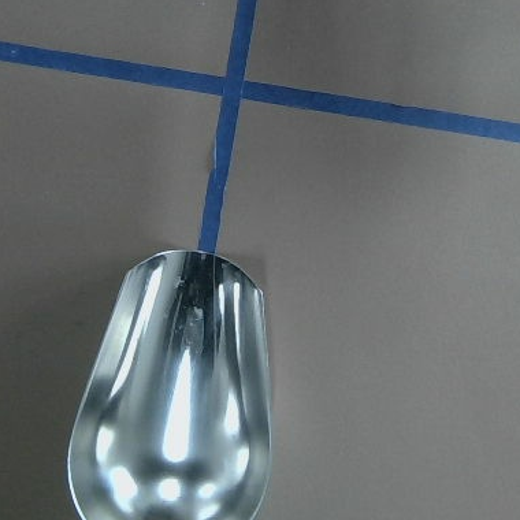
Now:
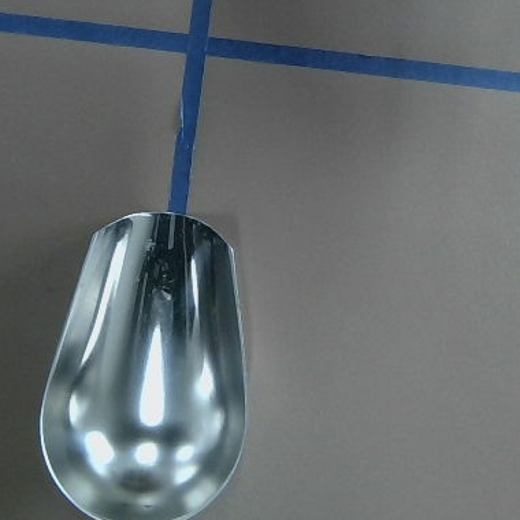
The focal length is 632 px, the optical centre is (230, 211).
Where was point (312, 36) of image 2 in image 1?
[346, 83]
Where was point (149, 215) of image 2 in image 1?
[180, 253]
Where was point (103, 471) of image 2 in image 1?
[126, 506]
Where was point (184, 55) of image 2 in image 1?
[219, 97]
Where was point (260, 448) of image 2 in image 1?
[279, 485]
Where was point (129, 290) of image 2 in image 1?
[159, 327]
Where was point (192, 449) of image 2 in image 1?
[214, 486]
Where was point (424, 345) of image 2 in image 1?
[444, 390]
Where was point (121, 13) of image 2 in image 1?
[159, 53]
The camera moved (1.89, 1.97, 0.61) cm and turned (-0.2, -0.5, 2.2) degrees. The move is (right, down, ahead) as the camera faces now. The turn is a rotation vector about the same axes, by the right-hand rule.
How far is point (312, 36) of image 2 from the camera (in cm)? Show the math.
Same point in image 1: (346, 83)
Lens distortion: small
Without the rotation = (346, 83) rotated by (0.2, 0.5, -2.2) degrees = (347, 76)
Parallax in y = 76 - 36 = 40 px
Pixels from centre = 76 - 211 = -135 px
Depth = (focal length * move down - pixels from centre * move ahead) / parallax = (632 * 1.97 - (-135) * 0.61) / 40 = (1245.04 - (-82.35)) / 40 = 1327.39 / 40 = 33.2 cm
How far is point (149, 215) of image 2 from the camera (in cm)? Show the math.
Same point in image 1: (180, 253)
Lens distortion: small
Without the rotation = (180, 253) rotated by (0.2, 0.5, -2.2) degrees = (187, 253)
Parallax in x = 187 - 149 = 38 px
Pixels from centre = 187 - 230 = -43 px
Depth = (focal length * move right - pixels from centre * move ahead) / parallax = (632 * 1.89 - (-43) * 0.61) / 38 = (1194.48 - (-26.23)) / 38 = 1220.71 / 38 = 32.1 cm
